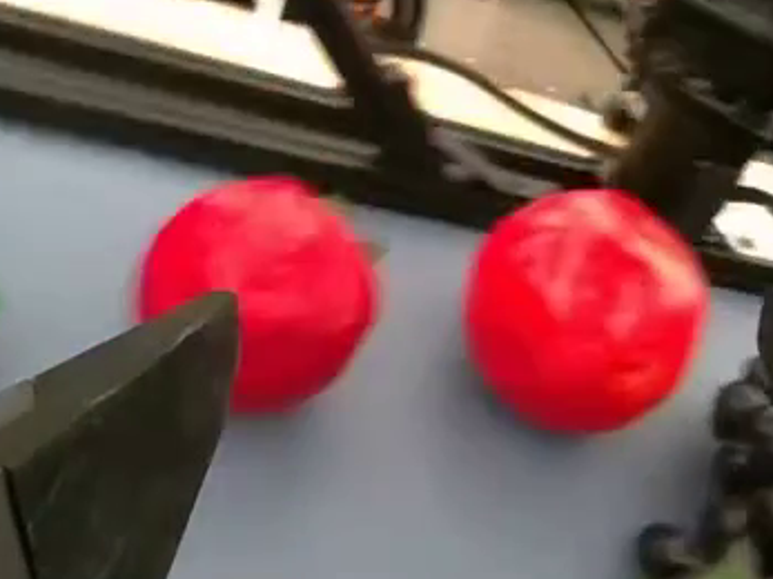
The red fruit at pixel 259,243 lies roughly 3 in from the fingertips.
